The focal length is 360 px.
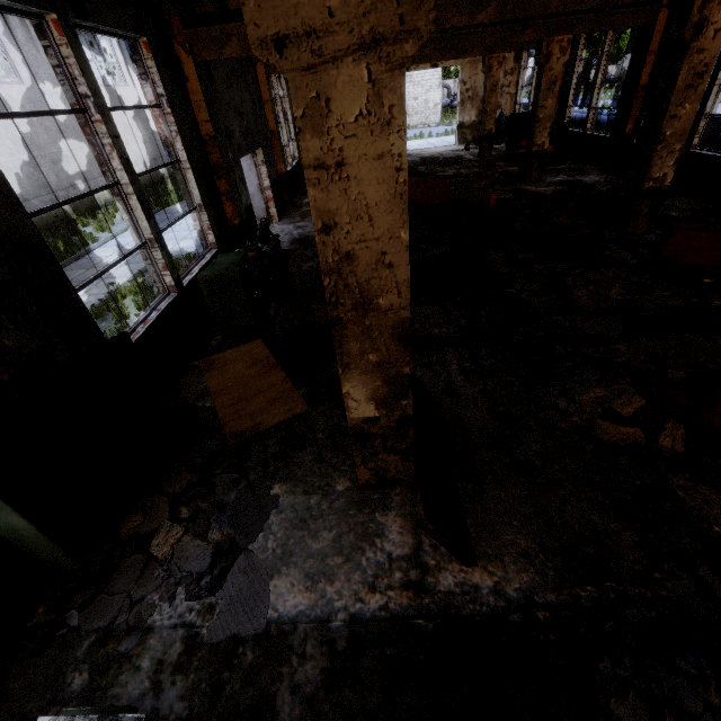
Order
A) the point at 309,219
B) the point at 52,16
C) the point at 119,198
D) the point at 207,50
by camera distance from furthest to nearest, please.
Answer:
the point at 309,219
the point at 207,50
the point at 119,198
the point at 52,16

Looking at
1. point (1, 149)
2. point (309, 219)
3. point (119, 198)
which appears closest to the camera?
point (119, 198)

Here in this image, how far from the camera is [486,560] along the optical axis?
9.82 ft

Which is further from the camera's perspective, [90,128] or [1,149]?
[1,149]

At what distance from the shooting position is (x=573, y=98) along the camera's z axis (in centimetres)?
1549

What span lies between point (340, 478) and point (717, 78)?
1343 centimetres

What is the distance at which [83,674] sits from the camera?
2.65 meters

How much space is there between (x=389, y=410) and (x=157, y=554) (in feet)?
8.14

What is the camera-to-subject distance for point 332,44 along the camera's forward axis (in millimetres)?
1607

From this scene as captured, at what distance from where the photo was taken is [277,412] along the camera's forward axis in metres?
3.50

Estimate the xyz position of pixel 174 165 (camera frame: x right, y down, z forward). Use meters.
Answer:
(-3.26, -3.42, 6.30)

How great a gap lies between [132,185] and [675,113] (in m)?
9.38

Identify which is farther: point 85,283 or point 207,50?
point 207,50

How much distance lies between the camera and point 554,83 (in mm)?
11234

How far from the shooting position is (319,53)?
1.62m

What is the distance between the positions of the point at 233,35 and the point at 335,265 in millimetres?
6563

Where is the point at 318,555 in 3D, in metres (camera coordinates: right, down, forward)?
(-0.37, 1.71, 3.16)

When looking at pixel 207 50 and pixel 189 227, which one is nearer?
pixel 207 50

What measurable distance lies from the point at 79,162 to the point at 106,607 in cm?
2066

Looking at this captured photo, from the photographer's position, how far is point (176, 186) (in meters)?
19.4

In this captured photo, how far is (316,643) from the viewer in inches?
104

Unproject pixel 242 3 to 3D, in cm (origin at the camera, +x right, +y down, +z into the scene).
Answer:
(-50, -151, 153)

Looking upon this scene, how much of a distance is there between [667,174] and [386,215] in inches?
339
